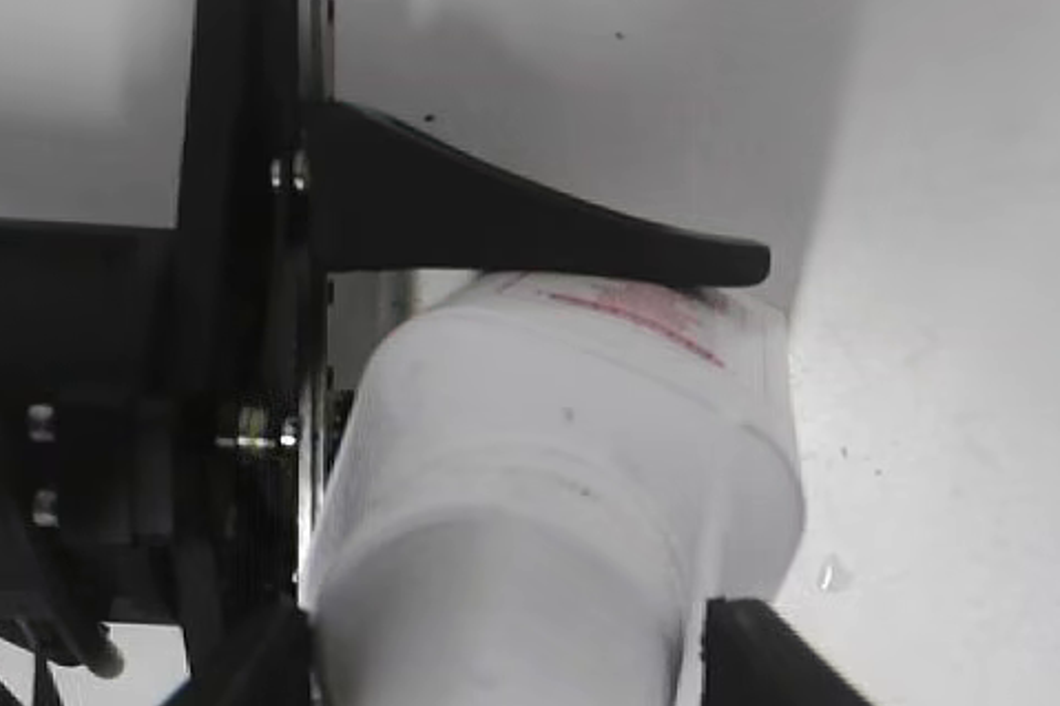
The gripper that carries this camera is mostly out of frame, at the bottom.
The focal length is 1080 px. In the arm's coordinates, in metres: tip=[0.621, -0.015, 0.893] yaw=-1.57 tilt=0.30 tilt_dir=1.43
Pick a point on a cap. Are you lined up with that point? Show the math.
Cap: pixel (494, 651)
Where the gripper would land: (510, 682)
Offset right in the picture ≈ 0.002 m
Offset up in the picture ≈ 0.011 m
Picture right, in the arm's axes = (cos(yaw), sin(yaw)) = (cos(-1.57), sin(-1.57)) = (0.001, -1.000)
Picture up, in the arm's axes = (-sin(yaw), cos(yaw)) = (1.000, 0.001)
Move = offset right * picture right + offset up * picture up = 0.002 * (0.001, -1.000) + 0.011 * (1.000, 0.001) = (0.011, -0.002) m
New position = tip + move = (0.621, -0.015) + (0.011, -0.002) = (0.632, -0.017) m
Distance to move = sqrt(0.011^2 + (-0.002)^2) = 0.011 m
Lined up (within 0.02 m)? 0.011 < 0.02, so yes
